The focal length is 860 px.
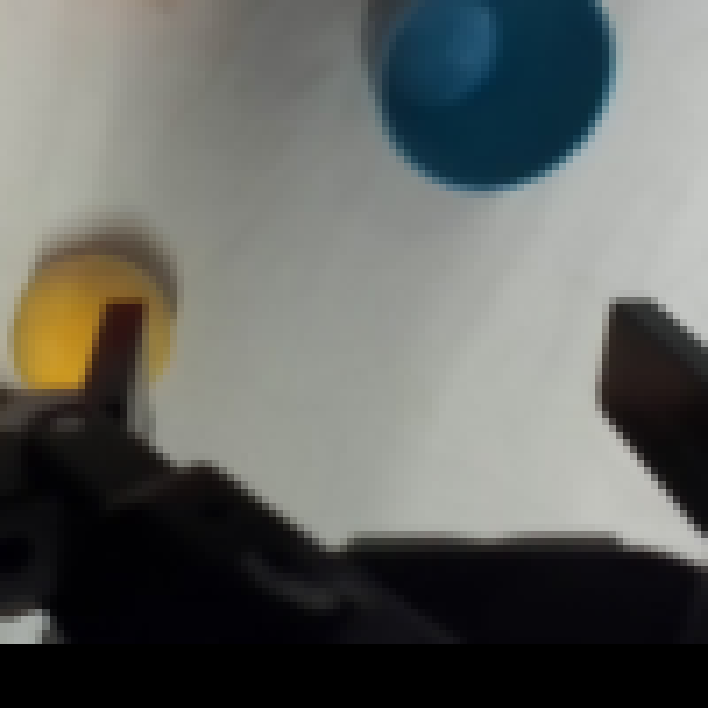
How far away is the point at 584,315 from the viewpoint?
42.7 cm

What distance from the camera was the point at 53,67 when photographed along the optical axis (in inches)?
13.06

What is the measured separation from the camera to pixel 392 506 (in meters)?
0.459

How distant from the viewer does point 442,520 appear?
0.468 meters

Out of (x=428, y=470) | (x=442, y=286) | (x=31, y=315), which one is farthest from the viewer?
(x=428, y=470)

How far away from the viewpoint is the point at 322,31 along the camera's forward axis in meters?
0.346

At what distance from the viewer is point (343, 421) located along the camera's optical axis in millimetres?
433

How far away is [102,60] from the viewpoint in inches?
13.16

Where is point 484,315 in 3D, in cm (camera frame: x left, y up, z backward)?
(-6.0, 1.9, -41.9)

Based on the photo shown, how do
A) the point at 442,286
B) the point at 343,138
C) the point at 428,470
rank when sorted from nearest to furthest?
the point at 343,138, the point at 442,286, the point at 428,470

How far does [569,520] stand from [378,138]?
229mm

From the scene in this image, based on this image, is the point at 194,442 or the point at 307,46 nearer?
the point at 307,46

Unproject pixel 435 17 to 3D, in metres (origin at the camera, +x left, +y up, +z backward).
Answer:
(-0.035, 0.140, -0.348)

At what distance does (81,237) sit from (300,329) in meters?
0.111

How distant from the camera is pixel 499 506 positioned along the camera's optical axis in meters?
0.469

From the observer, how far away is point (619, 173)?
0.398 m

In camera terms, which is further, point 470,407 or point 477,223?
point 470,407

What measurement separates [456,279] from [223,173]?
0.120 m

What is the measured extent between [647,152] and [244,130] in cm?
18.1

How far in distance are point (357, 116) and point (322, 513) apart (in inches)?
8.02

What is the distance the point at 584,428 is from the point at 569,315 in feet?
0.206

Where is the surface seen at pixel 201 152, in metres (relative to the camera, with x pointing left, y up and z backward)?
(0.066, 0.087, -0.360)

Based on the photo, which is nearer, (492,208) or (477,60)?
(477,60)
